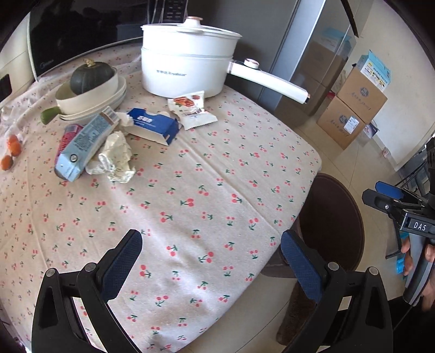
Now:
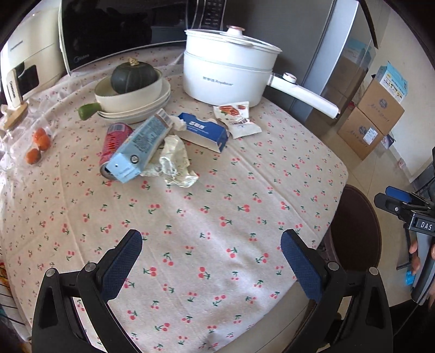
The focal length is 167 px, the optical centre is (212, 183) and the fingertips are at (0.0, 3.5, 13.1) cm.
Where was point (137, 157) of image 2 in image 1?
[76, 156]
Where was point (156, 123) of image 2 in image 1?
[99, 121]
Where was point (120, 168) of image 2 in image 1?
[65, 168]
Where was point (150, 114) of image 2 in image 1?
[99, 113]
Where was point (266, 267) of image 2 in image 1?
[211, 267]
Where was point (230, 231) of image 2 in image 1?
[170, 228]
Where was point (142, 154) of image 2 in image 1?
[81, 153]
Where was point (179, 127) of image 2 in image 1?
[126, 123]
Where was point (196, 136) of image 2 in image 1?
[143, 130]
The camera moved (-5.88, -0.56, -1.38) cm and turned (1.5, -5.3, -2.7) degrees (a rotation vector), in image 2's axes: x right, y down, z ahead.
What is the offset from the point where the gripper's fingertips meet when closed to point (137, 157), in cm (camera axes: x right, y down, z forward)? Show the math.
In image 1: (76, 156)
Lens distortion: too large to triangulate
Estimated depth ~ 17.6 cm
Right of the camera ~ -8.5 cm
Down from the camera ~ -2.9 cm
From the fingertips = (right, down, depth) - fingertips = (-8.5, -2.9, 17.6) - (0.0, 3.5, 13.1) = (-8.5, -6.4, 4.5) cm
If I closed now, would that point be between the fingertips? no
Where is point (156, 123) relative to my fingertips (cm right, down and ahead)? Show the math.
In image 1: (99, 121)
Lens distortion: too large to triangulate
Estimated depth ~ 21.6 cm
Right of the camera ~ -7.9 cm
Down from the camera ~ -8.4 cm
From the fingertips = (right, down, depth) - fingertips = (-7.9, -8.4, 21.6) - (0.0, 3.5, 13.1) = (-7.9, -11.9, 8.5) cm
If I closed now, would that point be between the fingertips? no
